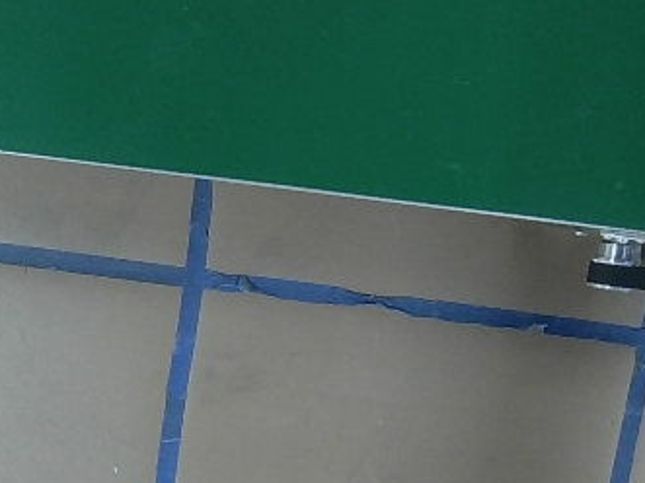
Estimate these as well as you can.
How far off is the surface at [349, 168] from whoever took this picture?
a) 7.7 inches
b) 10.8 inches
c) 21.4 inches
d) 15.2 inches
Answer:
d
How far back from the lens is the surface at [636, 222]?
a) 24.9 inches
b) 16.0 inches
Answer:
b
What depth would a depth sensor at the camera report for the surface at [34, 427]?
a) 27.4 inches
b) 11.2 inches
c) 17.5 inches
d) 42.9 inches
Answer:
c
